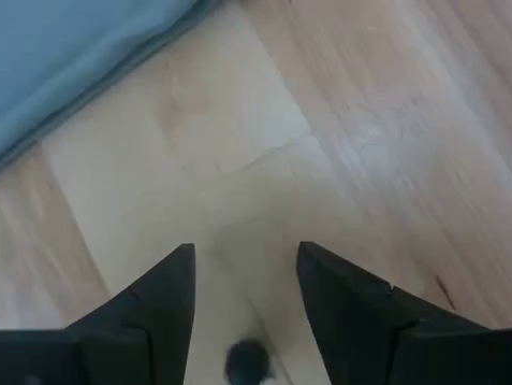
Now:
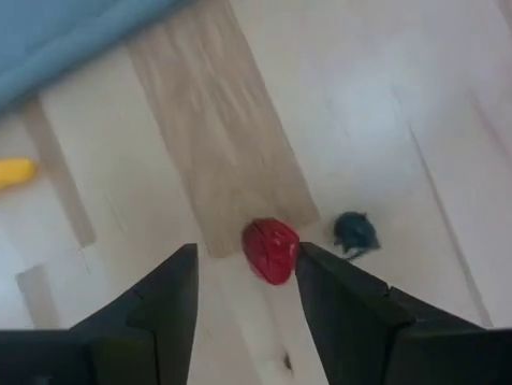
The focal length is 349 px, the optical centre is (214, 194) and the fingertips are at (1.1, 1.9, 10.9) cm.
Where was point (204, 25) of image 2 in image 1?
[25, 188]
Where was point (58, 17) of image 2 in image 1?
out of view
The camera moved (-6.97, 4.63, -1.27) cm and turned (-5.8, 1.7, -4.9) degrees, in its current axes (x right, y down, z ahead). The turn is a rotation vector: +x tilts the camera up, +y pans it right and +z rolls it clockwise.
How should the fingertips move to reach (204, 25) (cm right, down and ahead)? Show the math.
Match in image 1: (25, 188)
Lens distortion: small
Without the rotation = (25, 188) rotated by (5.8, -1.7, 4.9) degrees = (12, 135)
Shift in x = 12 - 204 = -192 px
Pixels from centre = 12 - 214 = -202 px
Depth = (focal length * move right - pixels from centre * move ahead) / shift = (349 * (-6.97) - (-202) * (-1.27)) / (-192) = (-2432.53 - 256.54) / (-192) = -2689.07 / (-192) = 14.0 cm
Right of the camera = (x - centre x) * depth / focal length = (204 - 214) * 14.0 / 349 = -0.4 cm
Down from the camera = (y - centre y) * depth / focal length = (25 - 194) * 14.0 / 349 = -6.8 cm
Offset = (right, down, depth) - fingertips = (-0.4, -6.8, 14.0) - (1.1, 1.9, 10.9) = (-1.5, -8.7, 3.1) cm
Would closing now pinch that exact spot? no
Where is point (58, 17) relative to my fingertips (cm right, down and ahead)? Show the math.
Match in image 1: out of view, so can't triangulate
Depth ~ 13.7 cm
Right of the camera = (x - centre x) * depth / focal length = (58 - 214) * 13.7 / 349 = -6.1 cm
Down from the camera = (y - centre y) * depth / focal length = (17 - 194) * 13.7 / 349 = -6.9 cm
Offset = (right, down, depth) - fingertips = (-6.1, -6.9, 13.7) - (1.1, 1.9, 10.9) = (-7.2, -8.8, 2.8) cm
Would closing now pinch that exact spot? no
